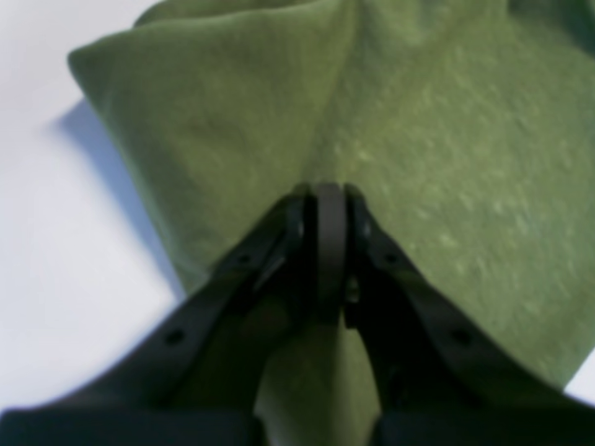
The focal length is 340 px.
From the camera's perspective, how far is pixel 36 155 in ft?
0.38

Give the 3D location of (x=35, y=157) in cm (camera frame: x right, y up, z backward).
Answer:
(-8.6, 2.2, -11.7)

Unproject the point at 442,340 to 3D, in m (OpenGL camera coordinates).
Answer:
(0.027, -0.022, -0.060)

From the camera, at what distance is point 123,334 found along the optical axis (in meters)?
0.13

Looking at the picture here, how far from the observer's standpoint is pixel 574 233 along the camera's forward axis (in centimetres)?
17.2

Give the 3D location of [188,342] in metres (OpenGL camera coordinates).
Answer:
(-0.020, -0.022, -0.062)

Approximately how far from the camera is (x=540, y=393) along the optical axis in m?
0.05

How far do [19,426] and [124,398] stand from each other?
12 millimetres

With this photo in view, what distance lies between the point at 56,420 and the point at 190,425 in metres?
0.02

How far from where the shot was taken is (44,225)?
0.12 metres

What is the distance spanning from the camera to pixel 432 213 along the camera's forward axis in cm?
14.0

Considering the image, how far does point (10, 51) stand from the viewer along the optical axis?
11.3cm

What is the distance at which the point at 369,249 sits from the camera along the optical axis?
0.09 m

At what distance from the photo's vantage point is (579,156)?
17.7 centimetres

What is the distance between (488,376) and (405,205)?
0.302ft

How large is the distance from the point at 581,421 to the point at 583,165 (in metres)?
0.20

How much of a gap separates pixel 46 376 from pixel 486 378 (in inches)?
5.47
